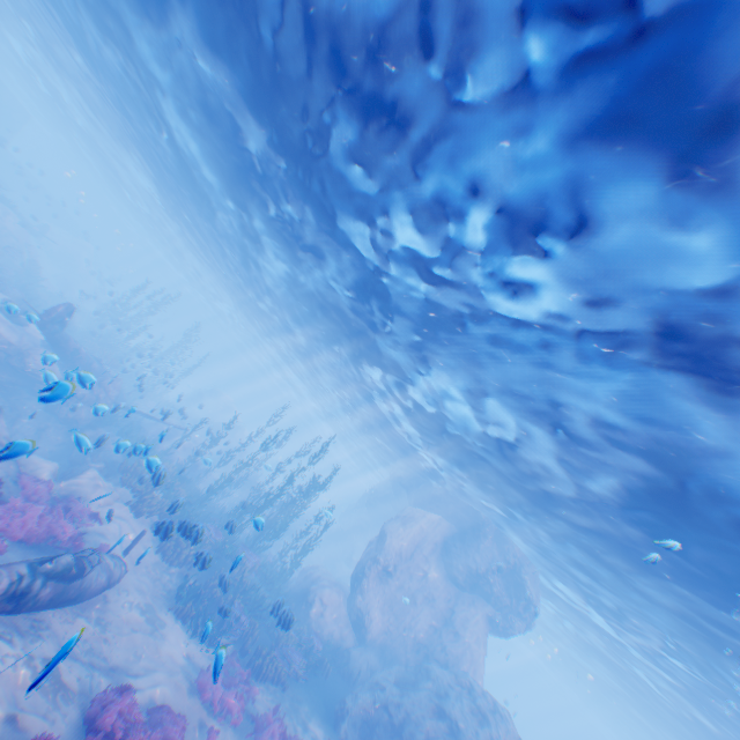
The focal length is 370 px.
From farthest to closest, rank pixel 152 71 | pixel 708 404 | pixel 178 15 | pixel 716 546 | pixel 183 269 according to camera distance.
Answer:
pixel 183 269 > pixel 152 71 > pixel 178 15 > pixel 716 546 > pixel 708 404

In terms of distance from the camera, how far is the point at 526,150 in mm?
6457

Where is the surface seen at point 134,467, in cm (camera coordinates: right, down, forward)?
(-1095, 455, 1722)

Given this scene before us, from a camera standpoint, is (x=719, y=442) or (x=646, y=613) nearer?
(x=719, y=442)

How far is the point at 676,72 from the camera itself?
450cm

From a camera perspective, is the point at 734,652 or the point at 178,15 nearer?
the point at 178,15

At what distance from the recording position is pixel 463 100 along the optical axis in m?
6.66

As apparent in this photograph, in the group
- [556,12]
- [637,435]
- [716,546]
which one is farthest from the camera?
[716,546]

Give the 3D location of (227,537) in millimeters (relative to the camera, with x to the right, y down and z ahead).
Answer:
(-7134, 8347, 18484)

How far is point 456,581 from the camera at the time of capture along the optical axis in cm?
2275

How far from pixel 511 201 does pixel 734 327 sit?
429 centimetres

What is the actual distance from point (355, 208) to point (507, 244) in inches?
208

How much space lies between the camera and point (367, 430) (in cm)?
3478

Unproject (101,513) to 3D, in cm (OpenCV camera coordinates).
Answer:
(-976, 523, 1344)

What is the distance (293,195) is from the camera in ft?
45.4

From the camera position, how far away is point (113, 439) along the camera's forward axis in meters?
20.2

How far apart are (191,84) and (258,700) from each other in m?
21.9

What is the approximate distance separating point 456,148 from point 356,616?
21989mm

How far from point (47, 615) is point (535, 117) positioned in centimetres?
1395

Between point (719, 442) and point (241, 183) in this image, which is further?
point (241, 183)

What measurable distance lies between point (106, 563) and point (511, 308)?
13416 millimetres

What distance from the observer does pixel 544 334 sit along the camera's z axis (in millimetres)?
9203

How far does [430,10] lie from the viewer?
6.05 metres
